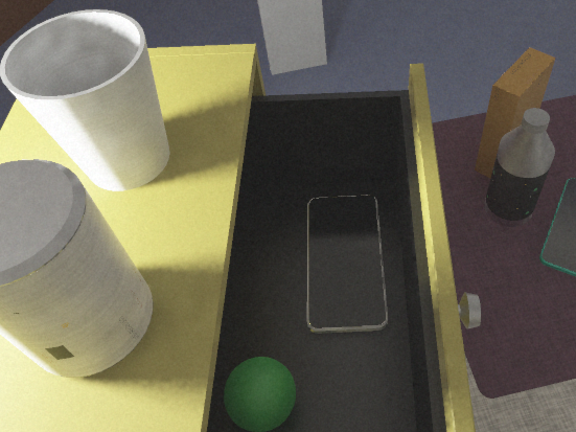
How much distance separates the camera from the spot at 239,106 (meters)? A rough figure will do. 0.5
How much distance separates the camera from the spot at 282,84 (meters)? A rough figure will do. 2.3
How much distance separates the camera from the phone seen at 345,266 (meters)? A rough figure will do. 0.5
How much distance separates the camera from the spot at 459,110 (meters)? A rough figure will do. 2.1
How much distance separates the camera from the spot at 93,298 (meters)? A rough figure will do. 0.3
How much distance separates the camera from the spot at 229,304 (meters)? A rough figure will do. 0.5
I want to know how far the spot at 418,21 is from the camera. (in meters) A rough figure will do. 2.4
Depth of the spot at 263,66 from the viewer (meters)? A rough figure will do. 2.4
